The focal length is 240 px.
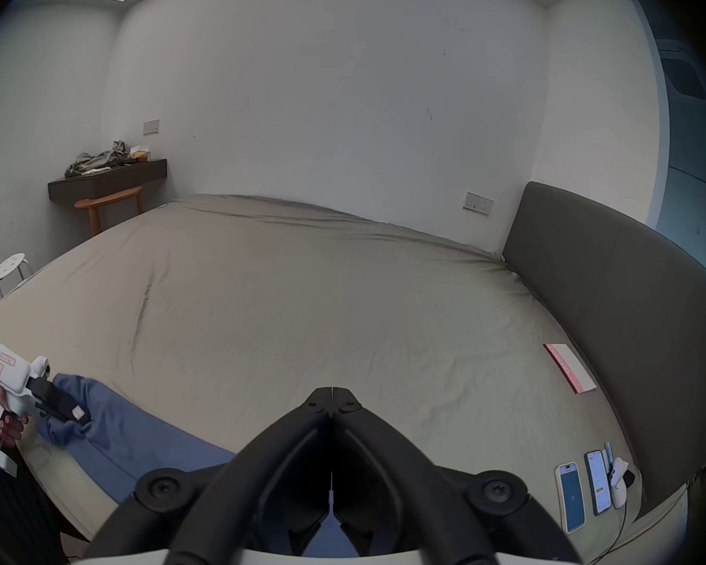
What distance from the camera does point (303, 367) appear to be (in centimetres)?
41.4

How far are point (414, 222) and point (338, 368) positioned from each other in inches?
43.32

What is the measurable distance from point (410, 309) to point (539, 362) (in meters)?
0.43

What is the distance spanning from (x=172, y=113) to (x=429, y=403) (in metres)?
1.99

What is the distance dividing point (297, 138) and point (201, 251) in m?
0.85

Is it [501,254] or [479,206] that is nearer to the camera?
[479,206]

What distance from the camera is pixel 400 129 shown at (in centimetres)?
109.4

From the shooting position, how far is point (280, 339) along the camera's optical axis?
1.499 ft

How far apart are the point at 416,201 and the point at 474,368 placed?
3.331 feet

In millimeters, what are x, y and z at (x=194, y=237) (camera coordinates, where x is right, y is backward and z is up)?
(-593, -773, 176)

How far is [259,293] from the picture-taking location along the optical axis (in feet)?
1.87

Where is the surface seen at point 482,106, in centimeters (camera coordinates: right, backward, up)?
(71.7, -96.8, 94.9)

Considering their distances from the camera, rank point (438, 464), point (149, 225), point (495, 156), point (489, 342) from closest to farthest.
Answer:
1. point (438, 464)
2. point (489, 342)
3. point (149, 225)
4. point (495, 156)

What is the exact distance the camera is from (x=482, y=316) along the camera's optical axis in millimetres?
688

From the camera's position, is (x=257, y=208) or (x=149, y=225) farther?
(x=257, y=208)

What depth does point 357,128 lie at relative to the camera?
1.11 m

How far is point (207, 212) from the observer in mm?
1024

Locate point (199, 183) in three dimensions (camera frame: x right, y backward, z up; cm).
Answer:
(-99.4, -129.1, 66.3)

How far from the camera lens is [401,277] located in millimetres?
797

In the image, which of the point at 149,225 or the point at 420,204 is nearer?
the point at 149,225

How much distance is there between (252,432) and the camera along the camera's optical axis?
0.28 meters

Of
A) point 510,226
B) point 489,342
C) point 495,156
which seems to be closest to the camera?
point 489,342

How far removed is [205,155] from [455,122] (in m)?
1.48
